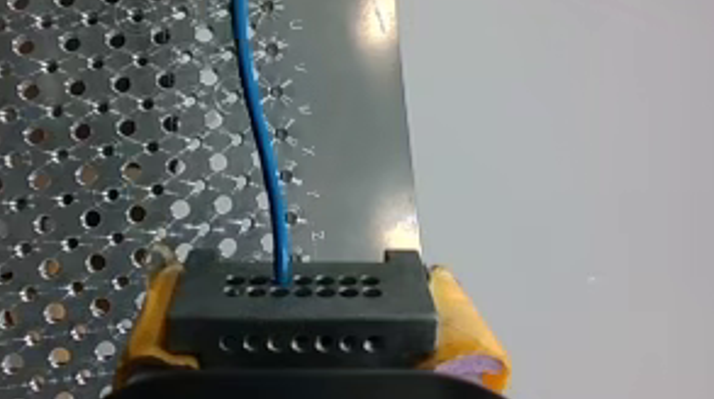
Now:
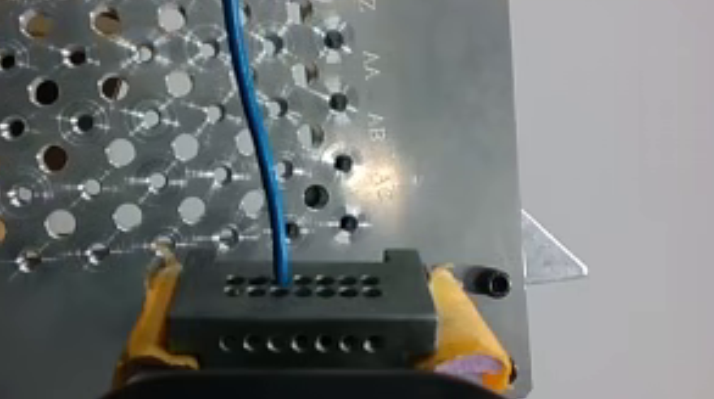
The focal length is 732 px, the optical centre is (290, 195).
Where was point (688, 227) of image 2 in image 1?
[575, 376]
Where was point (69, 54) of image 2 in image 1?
[116, 280]
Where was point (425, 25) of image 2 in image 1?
[360, 246]
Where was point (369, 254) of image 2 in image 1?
out of view
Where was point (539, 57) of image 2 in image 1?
[451, 256]
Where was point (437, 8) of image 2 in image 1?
[368, 234]
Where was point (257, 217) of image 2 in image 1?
hidden
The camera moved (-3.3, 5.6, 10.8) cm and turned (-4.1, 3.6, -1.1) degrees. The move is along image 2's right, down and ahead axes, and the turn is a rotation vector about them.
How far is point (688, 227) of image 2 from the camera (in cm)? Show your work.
Match in image 1: (575, 376)
Lens distortion: small
With the camera's turn undone = (575, 376) rotated by (4.1, -3.6, 1.1) degrees = (517, 323)
Shift in x = 517 - 688 = -171 px
Pixels from centre = 517 - 290 = 227 px
Depth = (focal length · move right - pixels from centre · move ahead) / shift = (732 · (-3.3) - 227 · 10.8) / (-171) = (-2415.6 - 2451.6) / (-171) = -4867.2 / (-171) = 28.5 cm
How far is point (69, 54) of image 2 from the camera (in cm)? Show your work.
Match in image 1: (116, 280)
Lens distortion: small
With the camera's turn undone = (116, 280) rotated by (4.1, -3.6, 1.1) degrees = (67, 224)
Shift in y = 224 - 54 = 170 px
Pixels from centre = 224 - 195 = 29 px
Depth = (focal length · move down - pixels from centre · move ahead) / shift = (732 · 5.6 - 29 · 10.8) / 170 = (4099.2 - 313.2) / 170 = 3786 / 170 = 22.3 cm
